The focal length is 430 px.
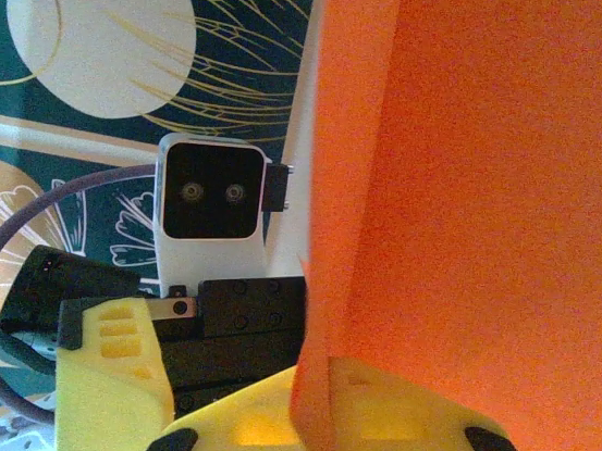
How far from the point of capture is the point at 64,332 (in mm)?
132

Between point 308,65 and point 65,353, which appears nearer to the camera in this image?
point 65,353

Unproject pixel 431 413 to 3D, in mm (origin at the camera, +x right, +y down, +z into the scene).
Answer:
(21, 30, 67)

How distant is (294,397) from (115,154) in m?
0.67

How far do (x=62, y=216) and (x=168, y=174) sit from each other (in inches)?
22.62

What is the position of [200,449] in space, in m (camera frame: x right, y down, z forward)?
(-0.014, 0.031, 0.060)

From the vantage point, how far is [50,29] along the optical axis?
0.62m

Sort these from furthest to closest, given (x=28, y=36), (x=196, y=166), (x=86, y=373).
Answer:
(x=28, y=36), (x=196, y=166), (x=86, y=373)

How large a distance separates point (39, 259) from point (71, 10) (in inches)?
21.39

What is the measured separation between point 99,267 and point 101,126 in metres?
0.49

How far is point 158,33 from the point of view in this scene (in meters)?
0.64

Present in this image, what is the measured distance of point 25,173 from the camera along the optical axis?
0.66 m

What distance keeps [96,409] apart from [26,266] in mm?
140

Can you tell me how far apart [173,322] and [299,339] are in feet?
0.19

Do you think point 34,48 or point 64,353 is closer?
point 64,353

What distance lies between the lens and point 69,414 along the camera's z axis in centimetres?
11.6

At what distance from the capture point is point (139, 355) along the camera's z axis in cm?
12.9

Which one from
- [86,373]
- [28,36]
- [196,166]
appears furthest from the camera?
[28,36]

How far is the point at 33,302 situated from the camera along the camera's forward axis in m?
0.22

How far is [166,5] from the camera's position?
634 mm

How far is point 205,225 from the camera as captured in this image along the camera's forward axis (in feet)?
0.63

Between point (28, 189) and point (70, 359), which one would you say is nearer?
point (70, 359)

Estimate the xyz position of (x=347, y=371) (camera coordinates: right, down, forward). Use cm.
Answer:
(0.9, 2.8, 8.2)
